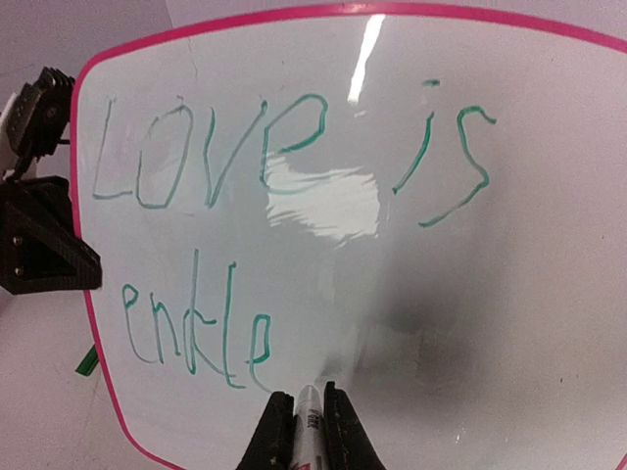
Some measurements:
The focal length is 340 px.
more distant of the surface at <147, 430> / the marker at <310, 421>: The surface at <147, 430>
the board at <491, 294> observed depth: 5 inches
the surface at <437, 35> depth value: 4 inches
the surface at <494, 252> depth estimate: 4 inches
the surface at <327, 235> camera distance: 5 inches
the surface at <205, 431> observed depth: 7 inches
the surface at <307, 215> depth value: 5 inches
